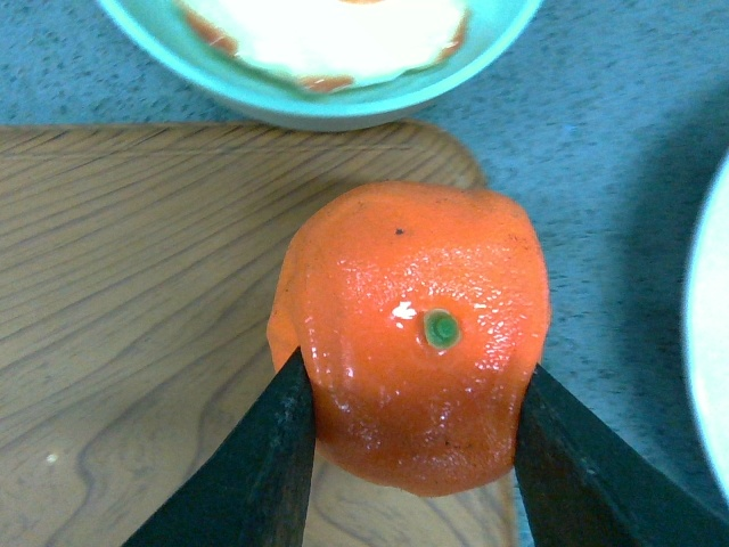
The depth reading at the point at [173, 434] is 143 mm.
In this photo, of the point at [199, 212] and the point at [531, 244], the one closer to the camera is the point at [531, 244].
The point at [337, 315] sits 86 mm from the camera.
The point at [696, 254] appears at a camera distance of 143 mm.
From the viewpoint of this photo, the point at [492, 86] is 177 mm away.
